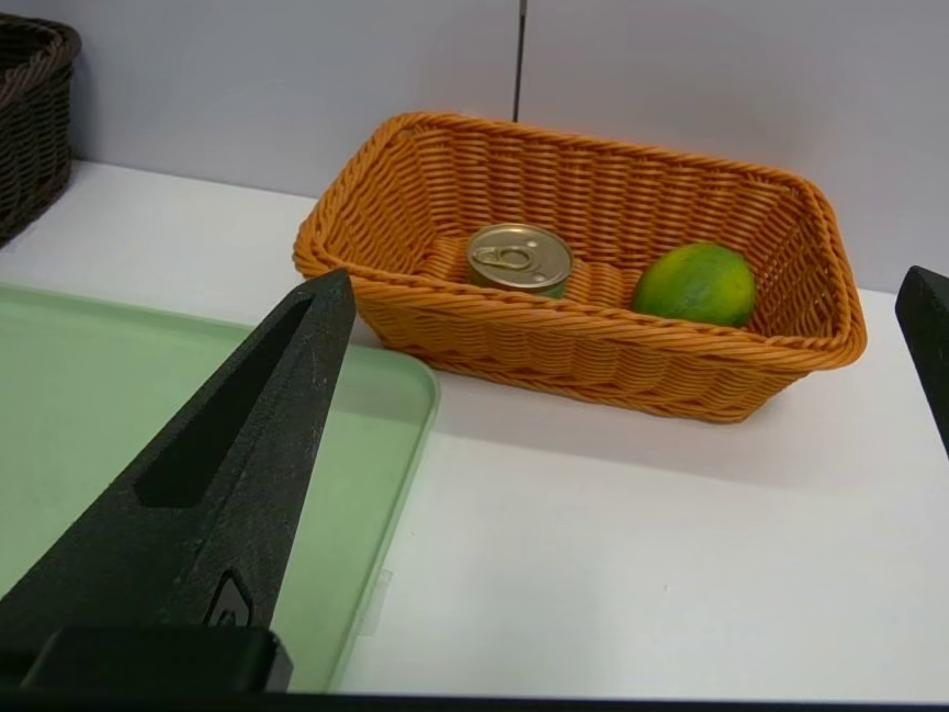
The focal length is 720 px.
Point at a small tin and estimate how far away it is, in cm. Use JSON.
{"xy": [519, 255], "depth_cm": 44.7}
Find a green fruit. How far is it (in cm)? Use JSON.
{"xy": [695, 285], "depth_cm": 40.7}
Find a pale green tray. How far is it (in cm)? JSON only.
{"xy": [22, 384], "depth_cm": 39.1}
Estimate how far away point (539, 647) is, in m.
0.31
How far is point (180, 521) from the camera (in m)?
0.08
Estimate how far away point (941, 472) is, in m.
0.43
